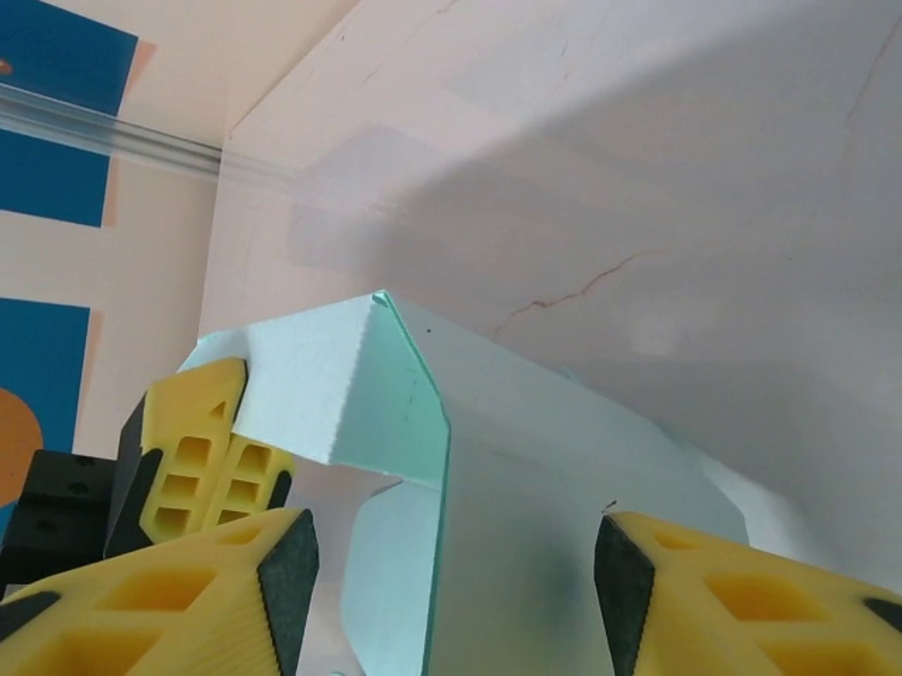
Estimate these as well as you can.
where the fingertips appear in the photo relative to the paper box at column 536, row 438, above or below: below
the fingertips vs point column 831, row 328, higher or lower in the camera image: lower
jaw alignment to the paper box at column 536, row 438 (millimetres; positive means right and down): 16, -6
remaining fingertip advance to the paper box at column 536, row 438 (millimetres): 20
